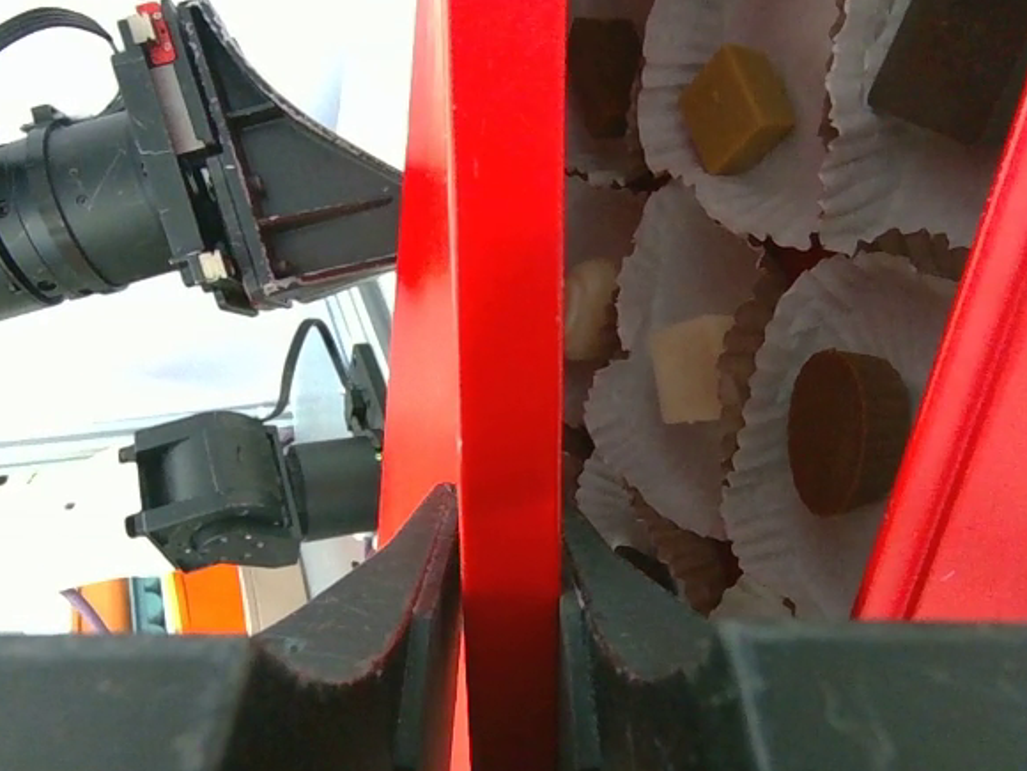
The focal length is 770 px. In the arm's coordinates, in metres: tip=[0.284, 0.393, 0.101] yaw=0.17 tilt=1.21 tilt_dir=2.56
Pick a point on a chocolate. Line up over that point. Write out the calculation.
Chocolate: at (847, 429)
Where the gripper would land: (828, 454)
Error right in the image ≈ 0.005 m
Error up in the image ≈ 0.007 m
Image right, in the arm's axes = (cos(yaw), sin(yaw)) = (cos(0.17), sin(0.17)) = (0.986, 0.169)
Image up, in the arm's axes = (-sin(yaw), cos(yaw)) = (-0.169, 0.986)
Move = error right × image right + error up × image up = 0.005 × (0.986, 0.169) + 0.007 × (-0.169, 0.986) = (0.004, 0.008) m
Target = tip + move = (0.284, 0.393) + (0.004, 0.008) = (0.288, 0.401) m
Distance to move = √(0.004² + 0.008²) = 0.009 m
Lined up before the move (within 0.02 m)? 0.009 < 0.02, so yes
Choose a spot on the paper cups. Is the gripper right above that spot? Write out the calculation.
Paper cups: at (675, 181)
Where the gripper would land: (828, 454)
Error right in the image ≈ -0.063 m
Error up in the image ≈ 0.071 m
Image right, in the arm's axes = (cos(yaw), sin(yaw)) = (cos(0.17), sin(0.17)) = (0.986, 0.169)
Image up, in the arm's axes = (-sin(yaw), cos(yaw)) = (-0.169, 0.986)
Move = error right × image right + error up × image up = -0.063 × (0.986, 0.169) + 0.071 × (-0.169, 0.986) = (-0.074, 0.059) m
Target = tip + move = (0.284, 0.393) + (-0.074, 0.059) = (0.210, 0.452) m
Distance to move = √((-0.074)² + 0.059²) = 0.095 m
Lined up (within 0.02 m)? 0.095 ≥ 0.02, so no
